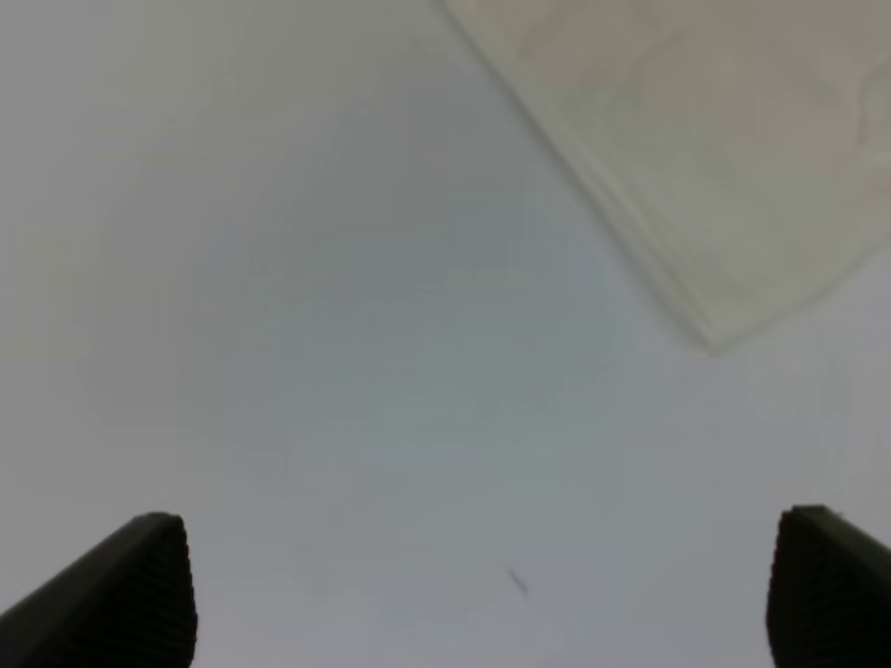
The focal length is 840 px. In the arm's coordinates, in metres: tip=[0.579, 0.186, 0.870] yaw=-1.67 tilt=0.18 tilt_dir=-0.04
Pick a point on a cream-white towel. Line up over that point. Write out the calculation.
Cream-white towel: pixel (721, 125)
Where the gripper would land: (467, 338)
Gap right in the image ≈ 0.072 m
Gap up in the image ≈ 0.061 m
Image right, in the arm's axes = (cos(yaw), sin(yaw)) = (cos(-1.67), sin(-1.67)) = (-0.099, -0.995)
Image up, in the arm's axes = (-sin(yaw), cos(yaw)) = (0.995, -0.099)
Move = gap right × image right + gap up × image up = 0.072 × (-0.099, -0.995) + 0.061 × (0.995, -0.099) = (0.054, -0.078) m
New position = tip + move = (0.579, 0.186) + (0.054, -0.078) = (0.633, 0.108) m
Distance to move = √(0.054² + (-0.078)²) = 0.095 m
Lined up to begin with (within 0.02 m)? 0.095 ≥ 0.02, so no
